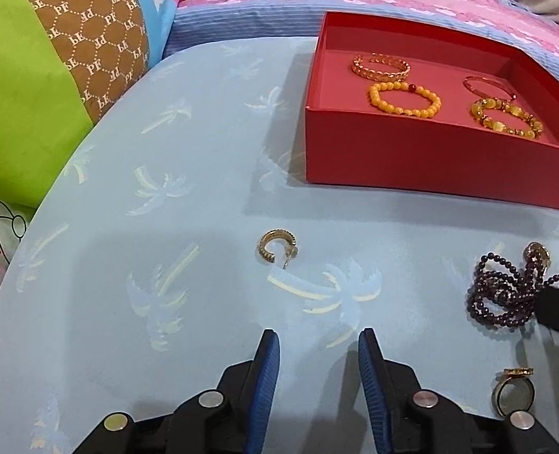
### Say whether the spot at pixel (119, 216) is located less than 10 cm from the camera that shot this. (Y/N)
N

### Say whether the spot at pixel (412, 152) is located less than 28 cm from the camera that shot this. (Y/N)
Y

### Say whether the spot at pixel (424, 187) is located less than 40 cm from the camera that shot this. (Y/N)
Y

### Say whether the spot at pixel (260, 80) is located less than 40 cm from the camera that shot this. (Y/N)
Y

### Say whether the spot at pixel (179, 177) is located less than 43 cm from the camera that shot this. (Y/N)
Y

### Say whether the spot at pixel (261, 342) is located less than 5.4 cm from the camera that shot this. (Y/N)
N

